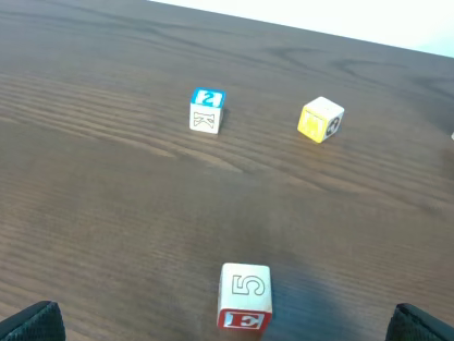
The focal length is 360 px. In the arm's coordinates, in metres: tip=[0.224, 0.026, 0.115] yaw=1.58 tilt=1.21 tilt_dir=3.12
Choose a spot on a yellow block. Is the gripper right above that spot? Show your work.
Yellow block: pixel (313, 123)
Spot straight below the gripper: below the picture
Gap right in the picture ≈ 0.099 m
Gap up in the picture ≈ 0.251 m
Picture right, in the arm's axes = (cos(yaw), sin(yaw)) = (cos(1.58), sin(1.58)) = (-0.009, 1.000)
Picture up, in the arm's axes = (-sin(yaw), cos(yaw)) = (-1.000, -0.009)
Move = gap right × picture right + gap up × picture up = 0.099 × (-0.009, 1.000) + 0.251 × (-1.000, -0.009) = (-0.252, 0.097) m
Target = tip + move = (0.224, 0.026) + (-0.252, 0.097) = (-0.028, 0.123) m
Length of the move = √((-0.252)² + 0.097²) = 0.270 m
Lined up (within 0.02 m)? 0.270 ≥ 0.02, so no
